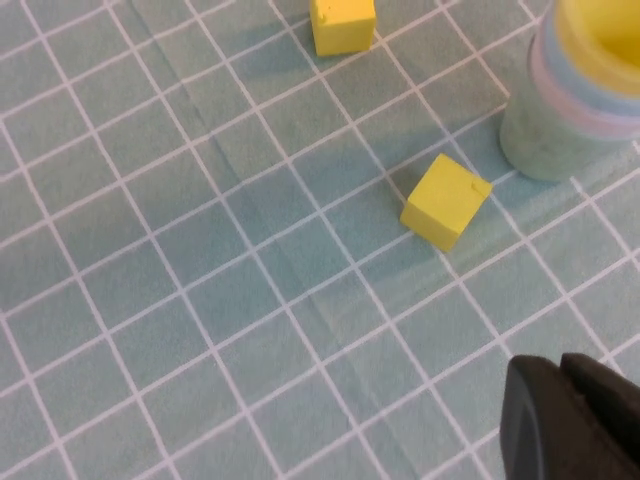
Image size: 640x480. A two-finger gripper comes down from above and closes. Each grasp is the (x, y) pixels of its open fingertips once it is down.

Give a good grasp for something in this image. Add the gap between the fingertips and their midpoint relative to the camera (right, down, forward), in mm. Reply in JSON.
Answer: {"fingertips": [[399, 183], [482, 237]], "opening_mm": 58, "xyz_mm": [70, -21, 361]}

